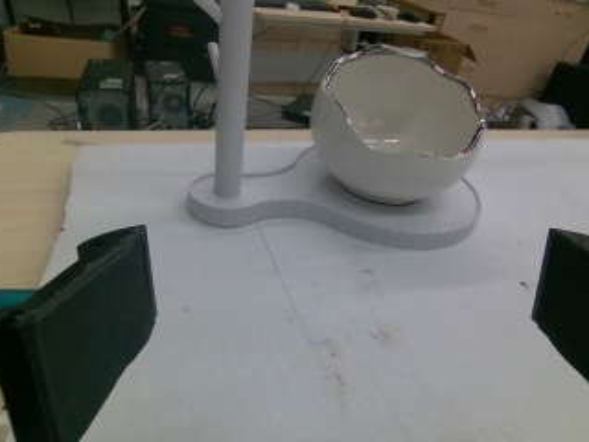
Input: How much greater is the camera distance to the surface at [354, 116] than to the surface at [319, 232]?
Options: 30mm | 50mm
Output: 50mm
Input: How far would I have to move to get from the bowl at [396, 129] to the surface at [508, 69] in a straight line?
Options: 1449mm | 3073mm | 683mm | 322mm
Output: 3073mm
Input: Checking: how far is the bowl at [396, 129] from my camera right now?
Options: 212mm | 364mm
Output: 364mm
Input: Give me the range from the camera to the surface at [332, 402].
Options: 124mm | 190mm
Output: 190mm
Input: Please compute the straight-line distance between the surface at [278, 393] and the surface at [426, 385].
Options: 131mm | 76mm | 225mm
Output: 76mm
Input: Estimate the camera's range to the surface at [508, 69].
Options: 2859mm | 5959mm
Output: 2859mm
